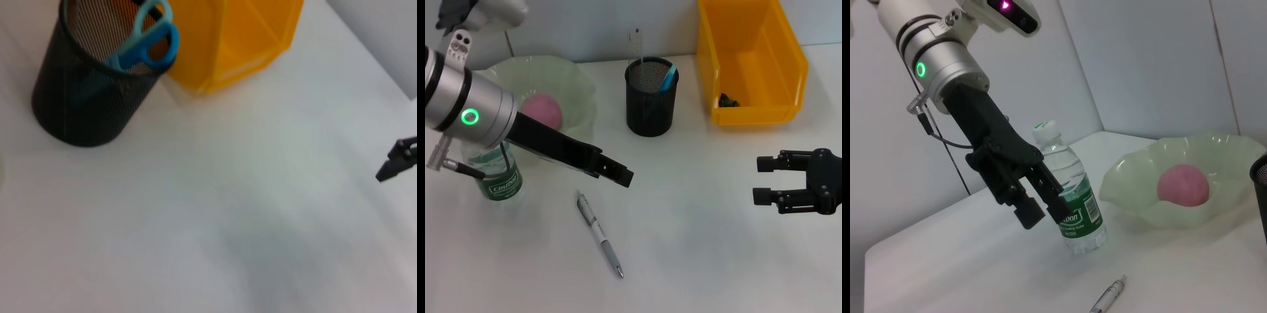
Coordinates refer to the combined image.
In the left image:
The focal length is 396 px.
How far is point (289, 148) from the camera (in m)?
0.47
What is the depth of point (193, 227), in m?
0.35
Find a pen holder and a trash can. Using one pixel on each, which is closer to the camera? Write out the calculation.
Pen holder: pixel (81, 98), depth ≈ 28.4 cm
Trash can: pixel (228, 39), depth ≈ 48.1 cm
Compare the depths: 28.4 < 48.1
Answer: pen holder
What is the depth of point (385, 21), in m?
0.69
